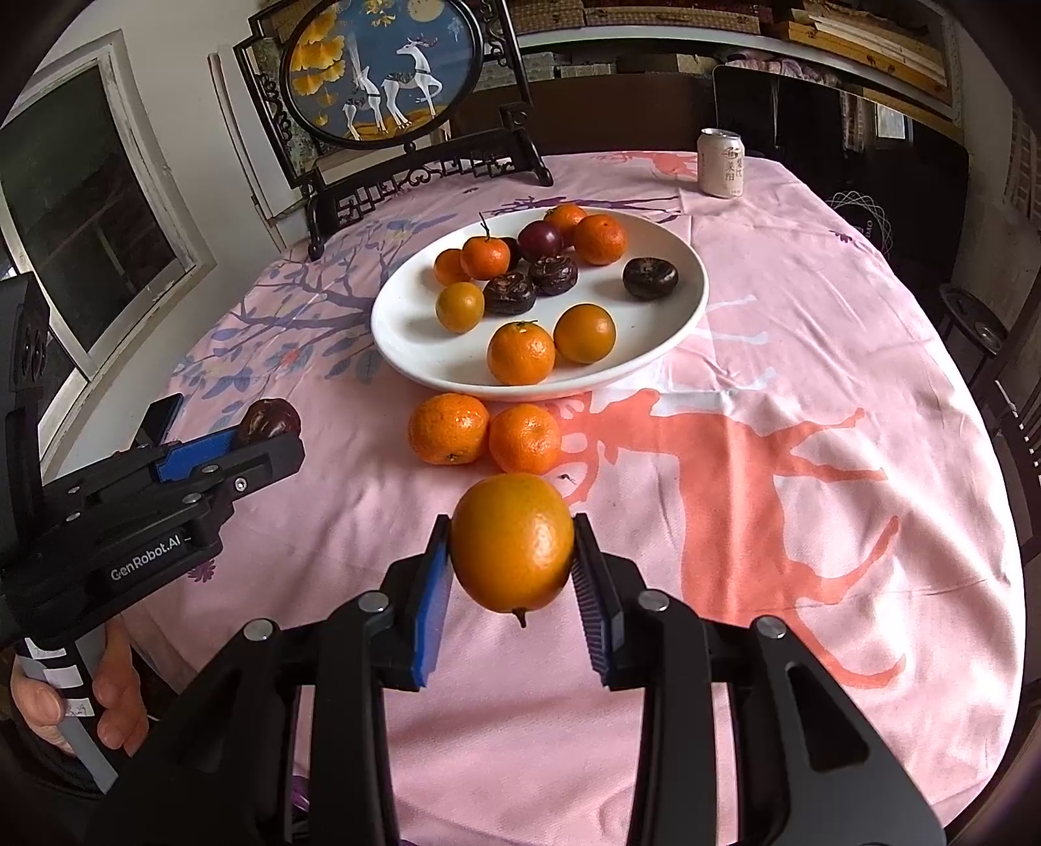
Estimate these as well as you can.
If a scanner swept across the photo starting from its right edge, which would it reach first, the smooth orange at pixel (526, 433) or the drink can at pixel (721, 151)?
the drink can
Turn the image a quarter turn anticlockwise: which of the tangerine at pixel (446, 424) or the drink can at pixel (721, 151) is then nearer the left-hand edge?
the drink can
If the drink can at pixel (721, 151) started tipping sideways toward the tangerine at pixel (446, 424), which side of the drink can at pixel (721, 151), right or left as the camera sees it, would need a brace?
left
Is the sign of range_to(the drink can at pixel (721, 151)) minus range_to(the tangerine at pixel (446, 424)) positive or negative?
positive
To bring the camera into contact with one of the smooth orange at pixel (526, 433) or the drink can at pixel (721, 151), which needs less travel?
the smooth orange
